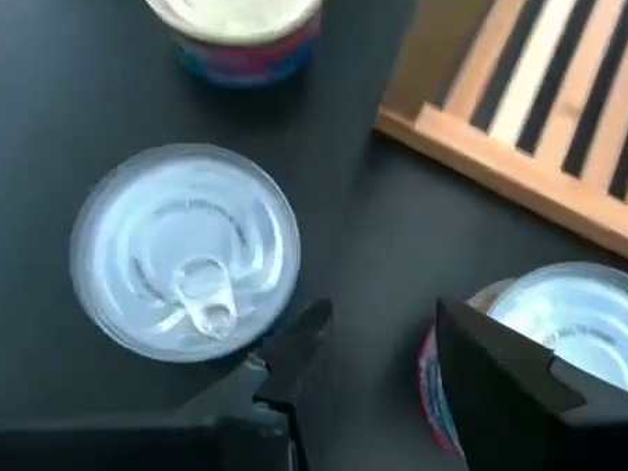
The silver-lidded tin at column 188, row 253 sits 7.4in from the camera.
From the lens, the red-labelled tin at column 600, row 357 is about 6.1in away.
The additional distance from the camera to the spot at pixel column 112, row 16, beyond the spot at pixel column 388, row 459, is 2.0in.
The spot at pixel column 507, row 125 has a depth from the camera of 9.4in.
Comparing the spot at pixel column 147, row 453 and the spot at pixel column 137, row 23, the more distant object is the spot at pixel column 137, row 23.
